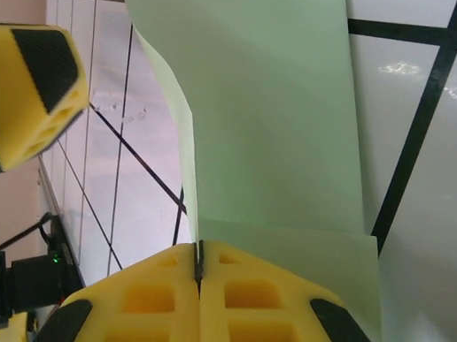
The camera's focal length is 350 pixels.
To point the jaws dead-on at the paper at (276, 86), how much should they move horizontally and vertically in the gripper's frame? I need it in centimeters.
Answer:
2.5 to the right, then 3.5 up
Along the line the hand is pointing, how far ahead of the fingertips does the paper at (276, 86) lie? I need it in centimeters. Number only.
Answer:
4.1
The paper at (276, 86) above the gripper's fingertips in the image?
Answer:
yes
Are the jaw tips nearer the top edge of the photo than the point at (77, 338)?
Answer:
yes
